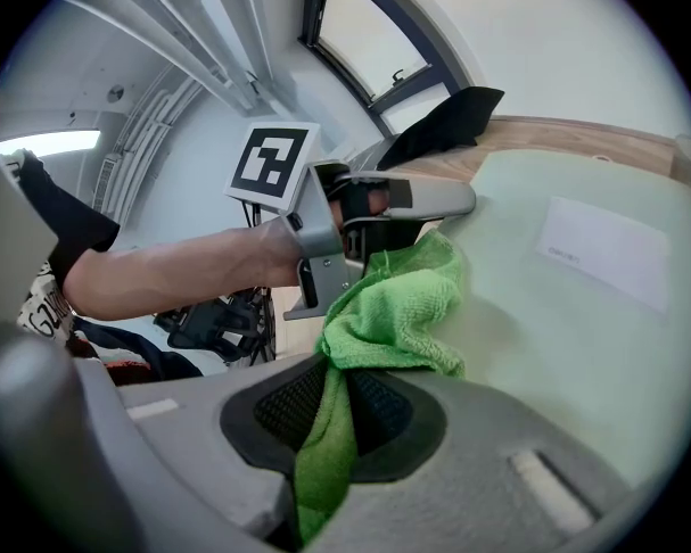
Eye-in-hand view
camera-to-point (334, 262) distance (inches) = 4.9
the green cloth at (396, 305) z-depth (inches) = 3.7
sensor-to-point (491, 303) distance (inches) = 3.1
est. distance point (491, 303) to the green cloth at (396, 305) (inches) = 2.1
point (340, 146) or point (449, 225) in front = point (449, 225)
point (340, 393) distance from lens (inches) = 3.8
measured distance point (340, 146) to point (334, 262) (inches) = 59.1
